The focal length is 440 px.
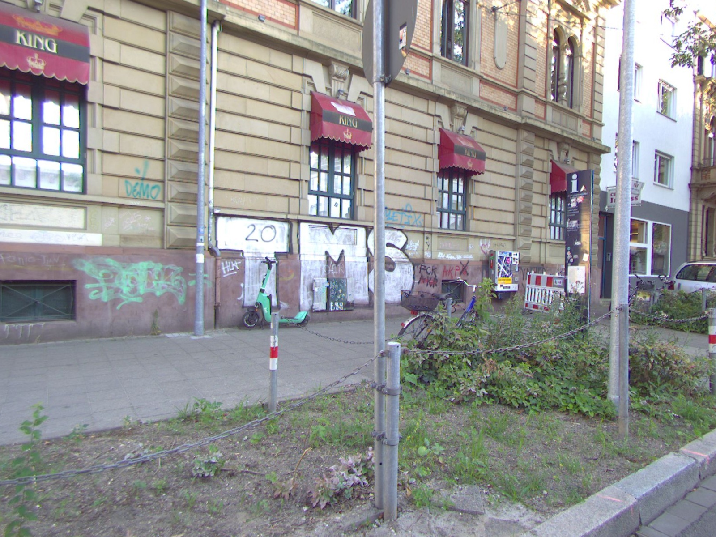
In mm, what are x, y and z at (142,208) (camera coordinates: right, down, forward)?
(-3357, -902, 6945)

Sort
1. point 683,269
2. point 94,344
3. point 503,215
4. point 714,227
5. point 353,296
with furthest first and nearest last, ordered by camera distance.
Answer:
point 714,227 → point 683,269 → point 503,215 → point 353,296 → point 94,344

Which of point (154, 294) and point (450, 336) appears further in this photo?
point (154, 294)

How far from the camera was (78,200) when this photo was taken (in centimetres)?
644

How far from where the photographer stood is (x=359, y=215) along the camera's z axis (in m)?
9.20

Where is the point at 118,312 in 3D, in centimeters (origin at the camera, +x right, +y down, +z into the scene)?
(-357, 63, 666)

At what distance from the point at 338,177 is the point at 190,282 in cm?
359

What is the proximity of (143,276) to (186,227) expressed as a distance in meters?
0.97

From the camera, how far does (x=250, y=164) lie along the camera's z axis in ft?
26.1

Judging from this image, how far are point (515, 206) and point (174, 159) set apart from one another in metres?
9.06

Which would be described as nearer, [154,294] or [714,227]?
[154,294]

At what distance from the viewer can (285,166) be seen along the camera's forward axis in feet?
27.2

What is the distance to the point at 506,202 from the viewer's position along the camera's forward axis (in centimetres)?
1222

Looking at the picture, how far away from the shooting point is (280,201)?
27.1ft

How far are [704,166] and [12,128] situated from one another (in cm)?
2464

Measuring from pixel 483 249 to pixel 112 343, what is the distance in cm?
889

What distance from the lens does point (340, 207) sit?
9.17 m

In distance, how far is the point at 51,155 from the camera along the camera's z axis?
248 inches

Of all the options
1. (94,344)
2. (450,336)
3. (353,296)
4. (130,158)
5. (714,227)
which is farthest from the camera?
(714,227)

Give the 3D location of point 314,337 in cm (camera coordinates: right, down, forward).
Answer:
(-67, 103, 687)

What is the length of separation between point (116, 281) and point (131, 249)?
0.50m

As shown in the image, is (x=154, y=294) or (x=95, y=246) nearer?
(x=95, y=246)

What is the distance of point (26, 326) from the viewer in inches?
236
